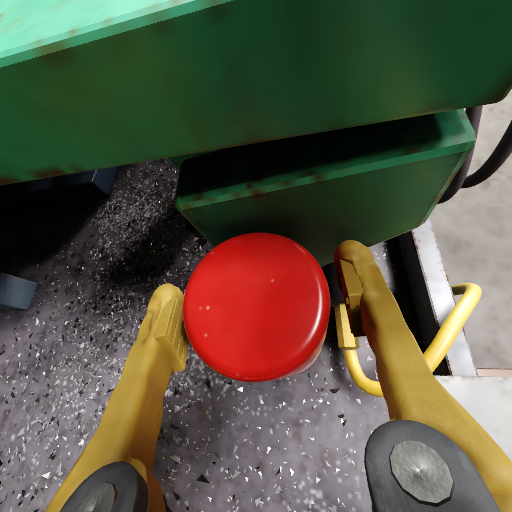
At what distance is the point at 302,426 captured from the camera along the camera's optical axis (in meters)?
0.228

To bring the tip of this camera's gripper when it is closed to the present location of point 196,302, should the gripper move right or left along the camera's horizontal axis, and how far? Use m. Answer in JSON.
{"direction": "left", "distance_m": 0.027}

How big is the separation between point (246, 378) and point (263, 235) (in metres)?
0.059

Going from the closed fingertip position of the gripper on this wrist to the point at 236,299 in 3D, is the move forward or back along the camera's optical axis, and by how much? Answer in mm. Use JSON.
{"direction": "back", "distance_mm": 30}

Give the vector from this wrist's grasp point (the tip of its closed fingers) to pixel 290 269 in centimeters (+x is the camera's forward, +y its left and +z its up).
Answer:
(-3.0, -1.3, 1.1)

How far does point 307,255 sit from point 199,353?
0.059 metres

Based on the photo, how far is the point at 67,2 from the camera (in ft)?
0.213

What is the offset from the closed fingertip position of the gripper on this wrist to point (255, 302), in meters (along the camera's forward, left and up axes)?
(-0.033, 0.002, -0.002)

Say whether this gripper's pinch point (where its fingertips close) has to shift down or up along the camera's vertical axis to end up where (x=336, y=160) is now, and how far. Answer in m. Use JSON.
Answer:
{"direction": "up", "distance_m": 0.053}

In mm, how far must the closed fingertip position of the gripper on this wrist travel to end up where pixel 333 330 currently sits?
154

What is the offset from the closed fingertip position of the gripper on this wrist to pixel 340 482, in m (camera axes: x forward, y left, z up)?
(0.072, -0.068, -0.170)

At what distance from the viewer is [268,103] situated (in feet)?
0.228

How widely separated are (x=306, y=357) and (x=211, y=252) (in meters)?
0.061

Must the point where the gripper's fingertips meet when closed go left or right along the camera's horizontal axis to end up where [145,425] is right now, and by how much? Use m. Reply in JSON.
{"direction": "left", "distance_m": 0.036}

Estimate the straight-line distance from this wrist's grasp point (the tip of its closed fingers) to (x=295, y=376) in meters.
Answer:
0.155

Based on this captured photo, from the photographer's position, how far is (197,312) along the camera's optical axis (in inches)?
4.17

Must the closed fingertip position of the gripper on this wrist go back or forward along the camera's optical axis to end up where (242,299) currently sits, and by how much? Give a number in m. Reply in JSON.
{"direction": "back", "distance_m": 0.031}

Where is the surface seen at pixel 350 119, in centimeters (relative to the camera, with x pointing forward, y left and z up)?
(7.4, -2.8, 4.0)

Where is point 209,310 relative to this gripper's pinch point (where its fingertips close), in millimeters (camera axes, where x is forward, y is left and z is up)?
(-30, 21, -6)

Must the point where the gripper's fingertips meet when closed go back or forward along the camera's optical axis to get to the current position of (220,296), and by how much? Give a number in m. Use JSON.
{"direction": "back", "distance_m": 0.028}
